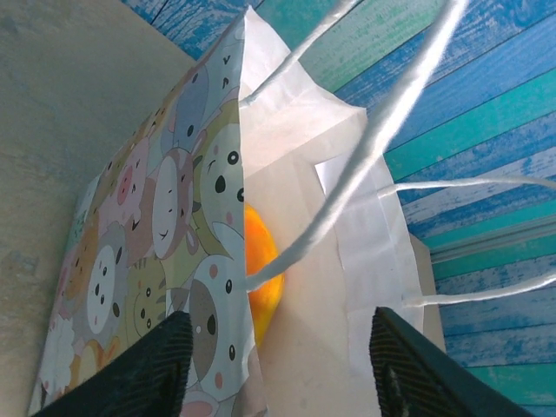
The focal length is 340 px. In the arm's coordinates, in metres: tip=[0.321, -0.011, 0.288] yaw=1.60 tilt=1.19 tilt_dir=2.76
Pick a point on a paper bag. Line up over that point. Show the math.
Paper bag: pixel (157, 245)
Spot straight below the gripper: (239, 336)
Offset right in the picture: about -0.009 m
Offset up in the picture: about 0.047 m
Picture right, in the arm's axes = (cos(yaw), sin(yaw)) = (cos(1.60), sin(1.60)) = (-0.029, 1.000)
Picture up, in the arm's axes = (-sin(yaw), cos(yaw)) = (-1.000, -0.029)
Move = offset right * picture right + offset up * picture up = -0.009 * (-0.029, 1.000) + 0.047 * (-1.000, -0.029) = (-0.047, -0.010) m
Goal = tip + move = (0.321, -0.011) + (-0.047, -0.010) = (0.274, -0.021) m
Length of the move = sqrt((-0.047)^2 + (-0.010)^2) = 0.048 m
Lined up before the move (within 0.02 m)? 0.048 >= 0.02, so no
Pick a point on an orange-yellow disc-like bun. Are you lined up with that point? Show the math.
Orange-yellow disc-like bun: pixel (261, 251)
Spot straight below the gripper: (239, 336)
Offset right in the picture: about 0.094 m
Offset up in the picture: about 0.090 m
Picture right, in the arm's axes = (cos(yaw), sin(yaw)) = (cos(1.60), sin(1.60)) = (-0.029, 1.000)
Picture up, in the arm's axes = (-sin(yaw), cos(yaw)) = (-1.000, -0.029)
Move = offset right * picture right + offset up * picture up = 0.094 * (-0.029, 1.000) + 0.090 * (-1.000, -0.029) = (-0.093, 0.091) m
Goal = tip + move = (0.321, -0.011) + (-0.093, 0.091) = (0.228, 0.080) m
Length of the move = sqrt((-0.093)^2 + 0.091^2) = 0.130 m
Lined up (within 0.02 m)? 0.130 >= 0.02, so no
